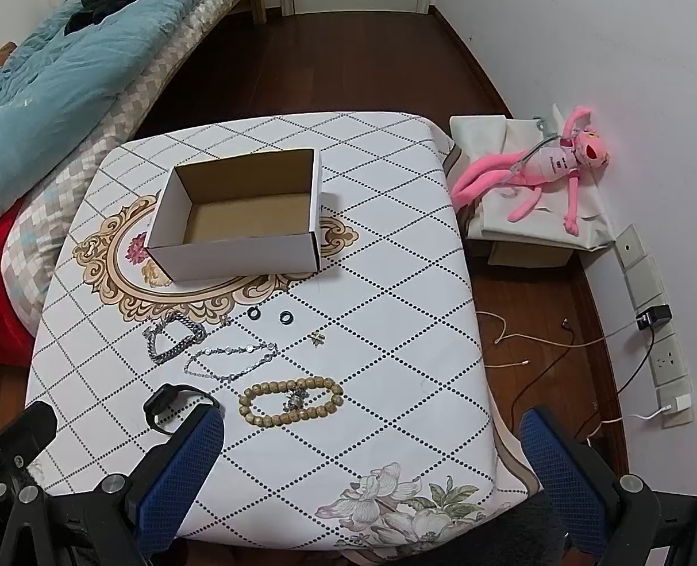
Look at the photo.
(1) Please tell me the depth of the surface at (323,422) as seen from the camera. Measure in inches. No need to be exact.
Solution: 12
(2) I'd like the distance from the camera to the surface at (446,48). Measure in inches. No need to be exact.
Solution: 59
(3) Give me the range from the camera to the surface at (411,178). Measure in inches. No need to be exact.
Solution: 17
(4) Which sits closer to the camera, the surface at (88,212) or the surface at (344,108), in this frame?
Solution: surface at (88,212)
